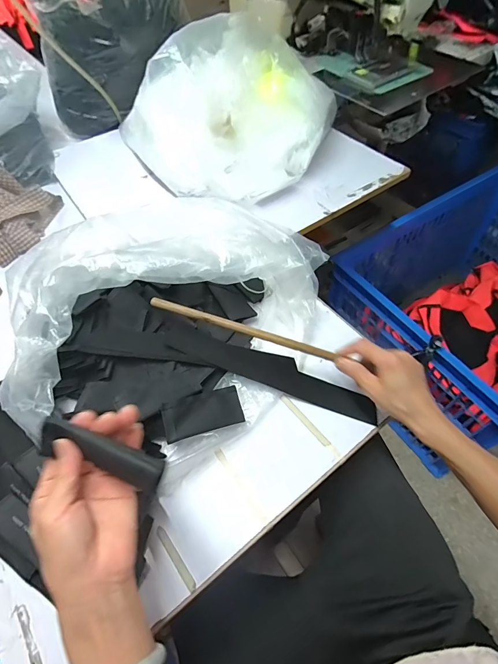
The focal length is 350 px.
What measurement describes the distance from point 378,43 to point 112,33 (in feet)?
1.92

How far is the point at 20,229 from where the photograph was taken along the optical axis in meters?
0.70

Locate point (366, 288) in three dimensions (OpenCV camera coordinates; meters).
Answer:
(0.319, -0.117, 0.956)

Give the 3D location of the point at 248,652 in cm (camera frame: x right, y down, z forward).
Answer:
(-0.1, 39.8, 43.8)

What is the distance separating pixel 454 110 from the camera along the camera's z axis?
53.44 inches

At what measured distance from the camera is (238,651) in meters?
0.44

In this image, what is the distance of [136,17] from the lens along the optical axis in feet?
2.43

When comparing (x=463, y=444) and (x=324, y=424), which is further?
(x=324, y=424)

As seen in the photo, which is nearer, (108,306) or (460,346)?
(108,306)

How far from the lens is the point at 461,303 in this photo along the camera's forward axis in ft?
3.84

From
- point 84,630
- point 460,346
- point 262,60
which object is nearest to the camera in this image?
point 84,630

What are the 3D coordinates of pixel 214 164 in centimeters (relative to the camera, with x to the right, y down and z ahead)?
(-6.9, -33.6, 70.5)

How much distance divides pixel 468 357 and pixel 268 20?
3.896 ft

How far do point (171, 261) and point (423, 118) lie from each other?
882 mm

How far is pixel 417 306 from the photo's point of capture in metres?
1.14

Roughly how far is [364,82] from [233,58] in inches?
14.10

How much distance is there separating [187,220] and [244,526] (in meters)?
0.46

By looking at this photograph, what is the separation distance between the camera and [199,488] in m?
0.44

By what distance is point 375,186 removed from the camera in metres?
0.74

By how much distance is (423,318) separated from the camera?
1134 mm

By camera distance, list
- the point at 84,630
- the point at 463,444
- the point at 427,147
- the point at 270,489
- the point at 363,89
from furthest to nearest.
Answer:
the point at 427,147
the point at 363,89
the point at 270,489
the point at 463,444
the point at 84,630

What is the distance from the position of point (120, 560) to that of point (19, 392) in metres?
0.26

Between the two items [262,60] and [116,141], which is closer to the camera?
[262,60]
